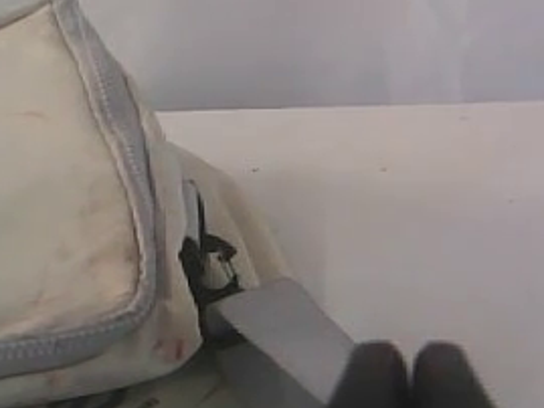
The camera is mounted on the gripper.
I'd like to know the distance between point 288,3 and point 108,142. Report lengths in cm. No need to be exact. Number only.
38

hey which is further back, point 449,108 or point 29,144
point 449,108

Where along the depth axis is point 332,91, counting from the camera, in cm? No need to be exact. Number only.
82

